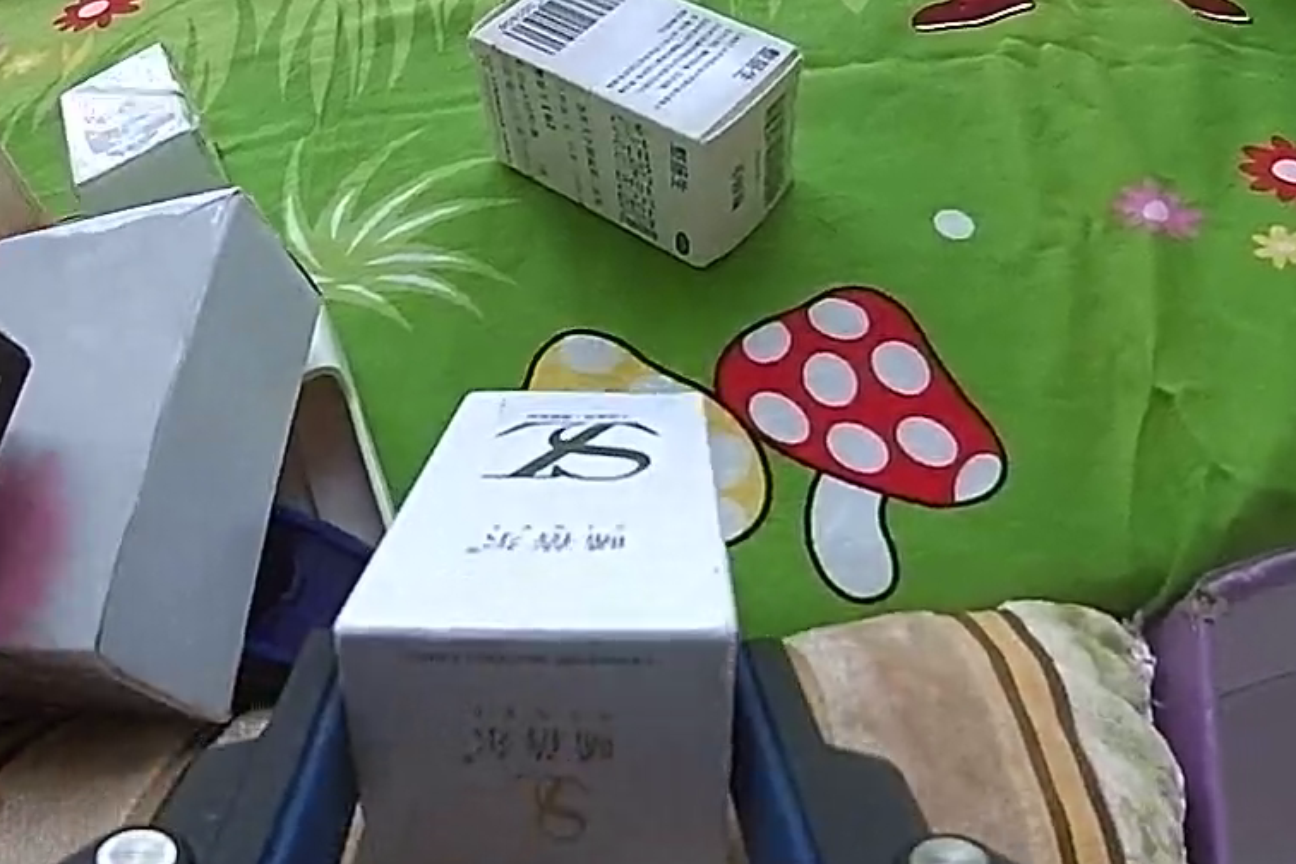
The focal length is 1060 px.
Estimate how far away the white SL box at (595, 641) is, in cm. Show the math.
Actual size ≈ 4.0 cm
Edge pixels: (336, 641), (736, 641)
Size in pixels = 736 - 336 = 400 px
Distance = focal length * actual size / size in pixels = 1060 * 4.0 / 400 = 10.6 cm
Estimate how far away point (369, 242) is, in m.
0.26
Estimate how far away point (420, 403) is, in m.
0.23
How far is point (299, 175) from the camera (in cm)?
28.0
